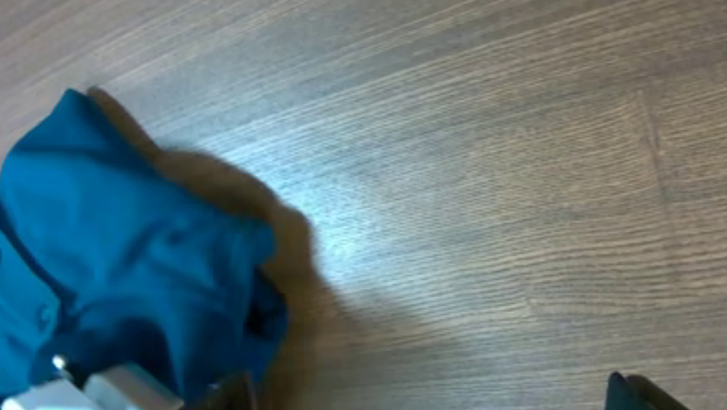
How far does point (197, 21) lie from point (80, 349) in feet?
0.685

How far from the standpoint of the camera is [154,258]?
0.363m

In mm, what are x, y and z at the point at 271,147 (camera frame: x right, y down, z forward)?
(-55, -36, 379)

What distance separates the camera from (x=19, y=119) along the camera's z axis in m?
0.495

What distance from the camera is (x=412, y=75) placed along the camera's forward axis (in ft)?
1.082

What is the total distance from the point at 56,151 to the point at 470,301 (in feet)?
0.912

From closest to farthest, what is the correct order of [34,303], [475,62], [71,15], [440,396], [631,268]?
[631,268]
[475,62]
[440,396]
[34,303]
[71,15]

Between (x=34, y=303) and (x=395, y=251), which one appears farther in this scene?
(x=34, y=303)

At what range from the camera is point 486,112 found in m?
0.310

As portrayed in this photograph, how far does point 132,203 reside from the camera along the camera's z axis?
1.225 feet

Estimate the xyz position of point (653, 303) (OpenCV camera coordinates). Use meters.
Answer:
(0.139, 0.047, 0.274)

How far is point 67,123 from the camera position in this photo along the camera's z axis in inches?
16.78

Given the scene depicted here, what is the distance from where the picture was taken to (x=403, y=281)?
0.340 meters

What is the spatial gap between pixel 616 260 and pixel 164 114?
0.997 ft

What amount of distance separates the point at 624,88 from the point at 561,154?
0.044m

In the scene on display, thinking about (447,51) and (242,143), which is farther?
(242,143)

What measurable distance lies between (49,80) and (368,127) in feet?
0.896

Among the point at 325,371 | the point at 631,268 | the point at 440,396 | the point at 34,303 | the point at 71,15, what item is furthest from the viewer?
the point at 71,15

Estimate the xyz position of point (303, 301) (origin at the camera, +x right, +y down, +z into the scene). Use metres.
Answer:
(-0.035, 0.058, 0.374)

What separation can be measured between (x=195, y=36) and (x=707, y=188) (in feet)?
1.051

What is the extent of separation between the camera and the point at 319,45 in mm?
358

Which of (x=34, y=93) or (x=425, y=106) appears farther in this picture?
(x=34, y=93)

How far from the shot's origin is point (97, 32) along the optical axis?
449 mm
